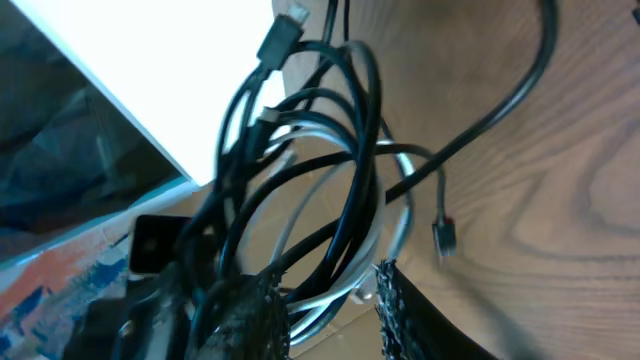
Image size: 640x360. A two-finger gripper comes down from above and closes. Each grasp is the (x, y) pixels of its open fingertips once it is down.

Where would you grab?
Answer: [[464, 121], [485, 150]]

